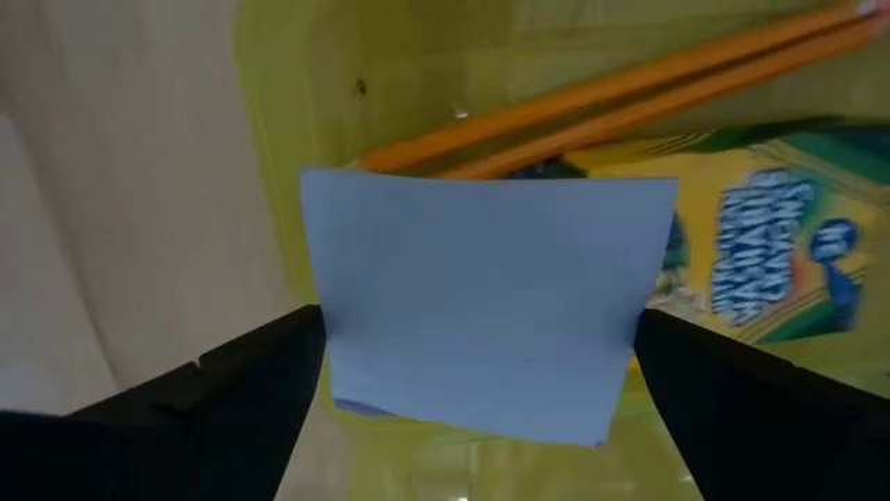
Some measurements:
1. Is the gripper lined up with the yellow-green crayon box at (758, 265) to within 5 cm?
no
2. Need depth of the yellow-green crayon box at (758, 265) from the camera. Round it.
Approximately 15 cm.
3. The pale bluish-white block at (487, 298) is the target. How far do I shift sideways and vertically to align? Round it.
Move the gripper 0 cm left and 1 cm up.
